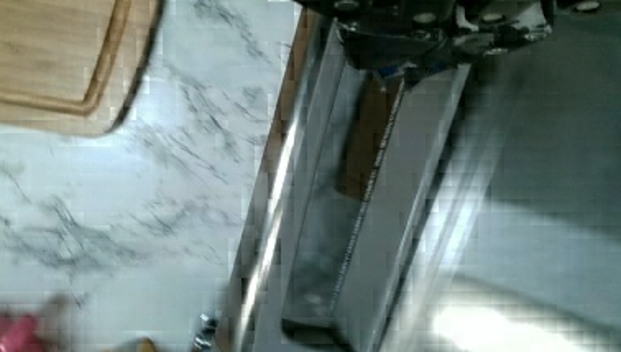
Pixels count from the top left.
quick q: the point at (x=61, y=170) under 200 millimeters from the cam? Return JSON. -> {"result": false}
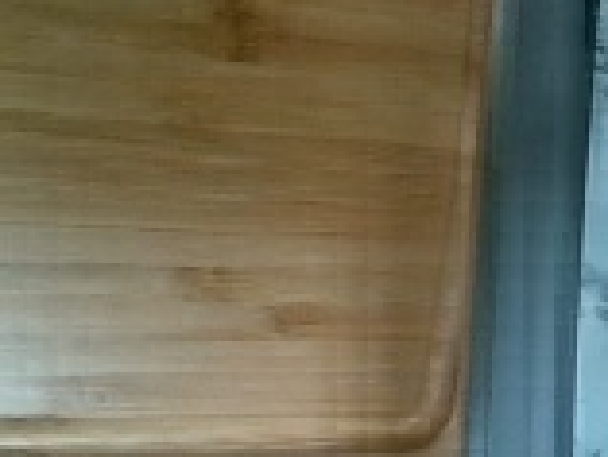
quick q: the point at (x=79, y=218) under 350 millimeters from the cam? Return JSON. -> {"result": true}
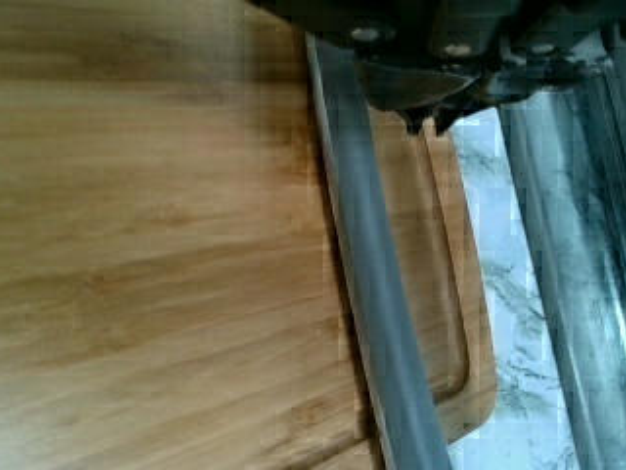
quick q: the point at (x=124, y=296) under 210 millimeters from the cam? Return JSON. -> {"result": true}
